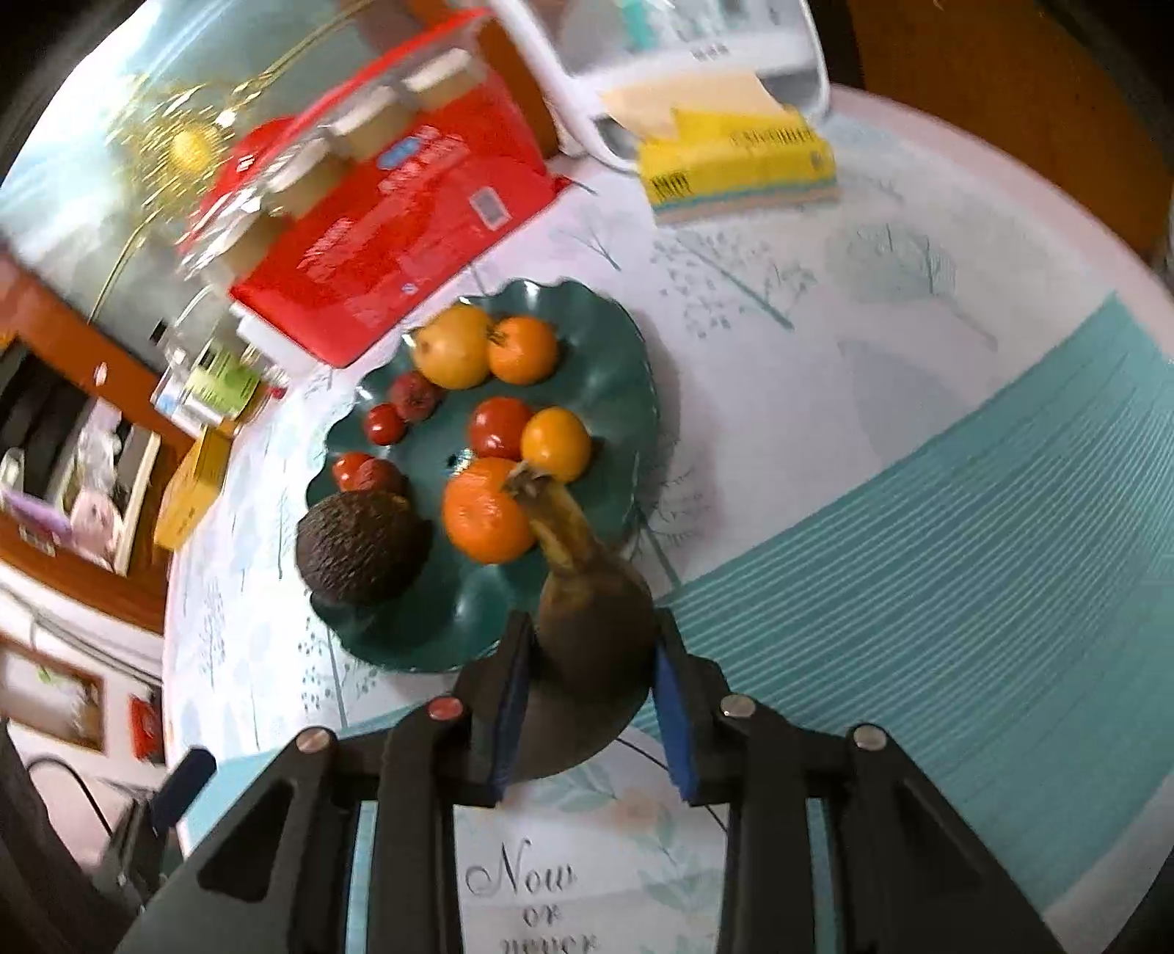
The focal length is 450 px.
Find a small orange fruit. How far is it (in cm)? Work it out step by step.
Pixel: (483, 518)
Edge pixels: (470, 463), (497, 563)
Size in the image = √((497 − 470)² + (563 − 463)²) = 104 px
Actual size ≈ 4.4 cm
Distance = focal length × actual size / size in the image = 450 × 4.4 / 104 = 19.0 cm
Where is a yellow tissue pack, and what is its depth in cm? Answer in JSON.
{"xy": [723, 160], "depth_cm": 21.3}
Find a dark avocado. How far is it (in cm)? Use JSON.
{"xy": [360, 548], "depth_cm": 19.2}
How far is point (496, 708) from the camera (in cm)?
7.9
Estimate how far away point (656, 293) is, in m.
0.245
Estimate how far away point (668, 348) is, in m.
0.224
